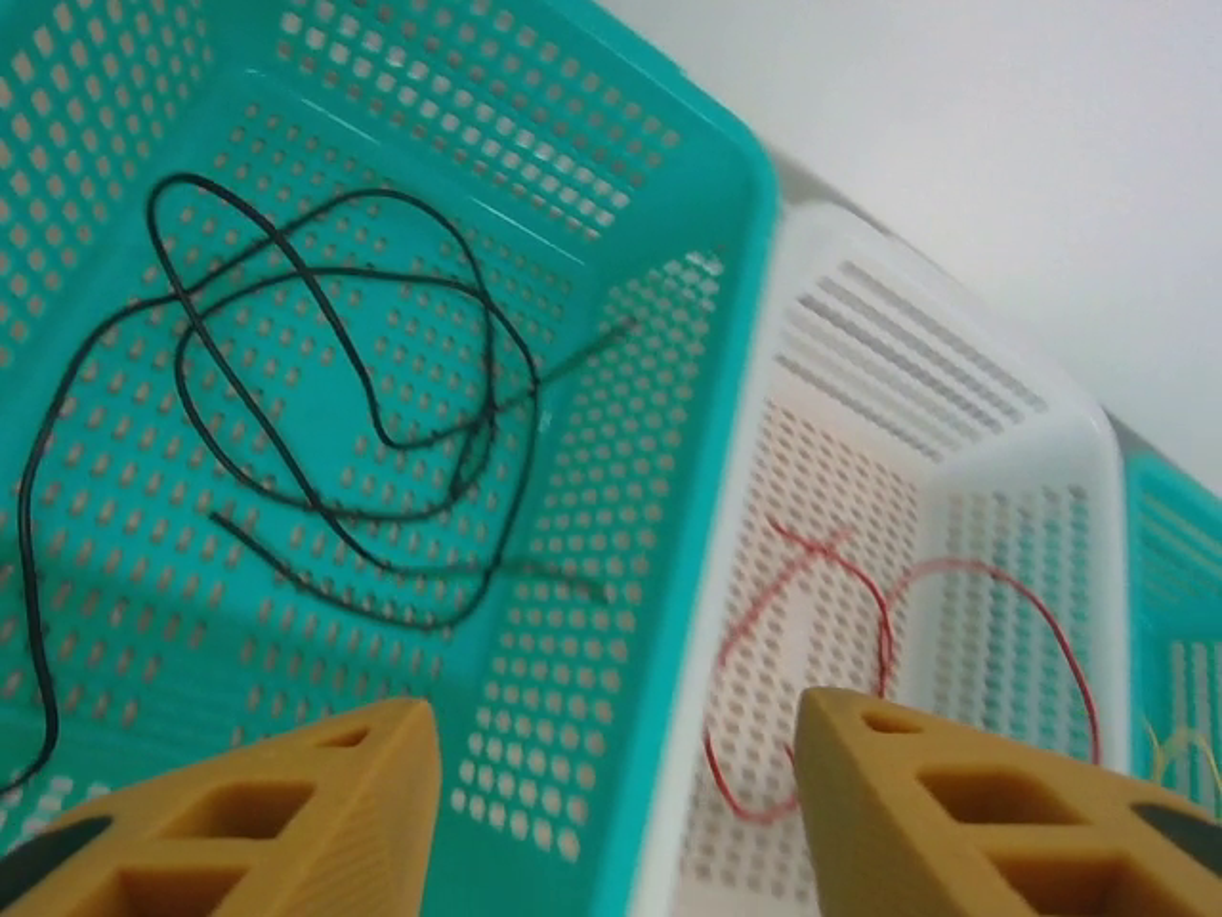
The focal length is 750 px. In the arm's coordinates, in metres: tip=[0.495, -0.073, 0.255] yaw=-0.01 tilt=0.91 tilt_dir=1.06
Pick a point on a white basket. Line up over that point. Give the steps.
White basket: at (905, 421)
Where the gripper would land: (293, 698)
Offset right in the picture ≈ 0.326 m
Offset up in the picture ≈ 0.164 m
Picture right, in the arm's axes = (cos(yaw), sin(yaw)) = (cos(-0.01), sin(-0.01)) = (1.000, -0.010)
Picture up, in the arm's axes = (-sin(yaw), cos(yaw)) = (0.010, 1.000)
Move = offset right × picture right + offset up × picture up = 0.326 × (1.000, -0.010) + 0.164 × (0.010, 1.000) = (0.328, 0.161) m
New position = tip + move = (0.495, -0.073) + (0.328, 0.161) = (0.823, 0.088) m
Distance to move = √(0.328² + 0.161²) = 0.365 m
Already lined up (within 0.02 m)? 0.365 ≥ 0.02, so no
